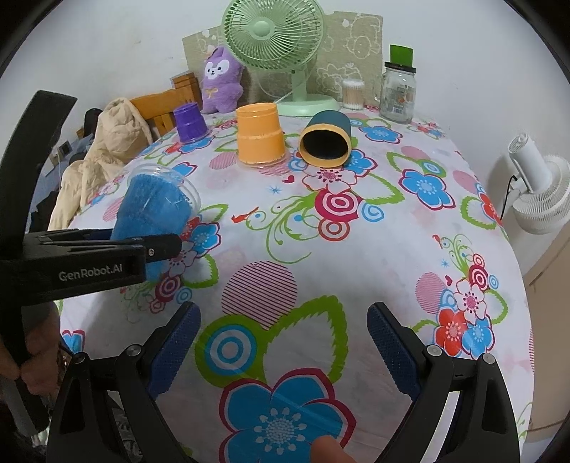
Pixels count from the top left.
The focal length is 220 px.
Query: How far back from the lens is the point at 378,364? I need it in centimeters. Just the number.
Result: 12.0
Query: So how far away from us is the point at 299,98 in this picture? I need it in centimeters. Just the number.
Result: 44.4
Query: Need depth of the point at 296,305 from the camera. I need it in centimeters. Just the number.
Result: 15.7
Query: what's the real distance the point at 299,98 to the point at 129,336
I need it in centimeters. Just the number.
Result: 55.1
